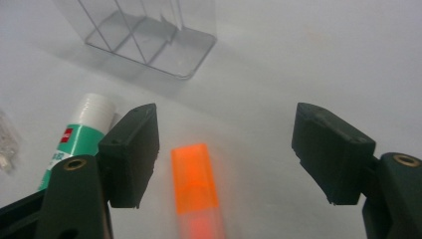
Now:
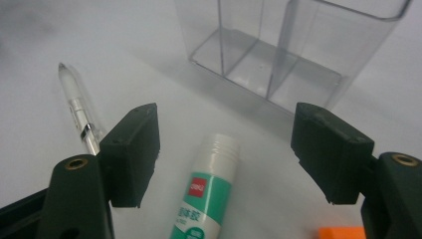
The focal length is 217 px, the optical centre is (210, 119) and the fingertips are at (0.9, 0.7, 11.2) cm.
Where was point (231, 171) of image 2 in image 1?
[101, 121]
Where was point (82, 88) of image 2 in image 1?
out of view
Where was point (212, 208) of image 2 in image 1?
[78, 150]
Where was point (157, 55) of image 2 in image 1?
[57, 43]
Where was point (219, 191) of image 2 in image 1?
[87, 137]
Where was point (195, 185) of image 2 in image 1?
[65, 134]
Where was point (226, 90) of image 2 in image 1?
[115, 63]
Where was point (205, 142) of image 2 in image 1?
[79, 102]
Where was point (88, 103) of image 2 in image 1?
out of view
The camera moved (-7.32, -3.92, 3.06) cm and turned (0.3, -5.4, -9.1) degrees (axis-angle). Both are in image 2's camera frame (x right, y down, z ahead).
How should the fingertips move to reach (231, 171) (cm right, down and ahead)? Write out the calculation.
In image 1: (101, 121)
Lens distortion: small
With the camera's turn undone = (101, 121) rotated by (-0.3, 5.4, 9.1) degrees = (126, 107)
Parallax in x = 126 - 231 = -105 px
Pixels from centre = 126 - 210 = -84 px
Depth = (focal length * move right - pixels from centre * move ahead) / parallax = (217 * (-7.32) - (-84) * 3.06) / (-105) = (-1588.44 - (-257.04)) / (-105) = -1331.4 / (-105) = 12.7 cm
Right of the camera = (x - centre x) * depth / focal length = (231 - 210) * 12.7 / 217 = 1.2 cm
Down from the camera = (y - centre y) * depth / focal length = (171 - 119) * 12.7 / 217 = 3.0 cm
Offset = (right, down, depth) - fingertips = (1.2, 3.0, 12.7) - (0.9, 0.7, 11.2) = (0.3, 2.3, 1.5) cm
Between the fingers? no
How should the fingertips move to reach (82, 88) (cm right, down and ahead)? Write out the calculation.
In image 1: out of view, so can't triangulate
Estimated depth ~ 19.2 cm
Right of the camera = (x - centre x) * depth / focal length = (82 - 210) * 19.2 / 217 = -11.3 cm
Down from the camera = (y - centre y) * depth / focal length = (88 - 119) * 19.2 / 217 = -2.7 cm
Offset = (right, down, depth) - fingertips = (-11.3, -2.7, 19.2) - (0.9, 0.7, 11.2) = (-12.2, -3.4, 8.0) cm
Between the fingers? no
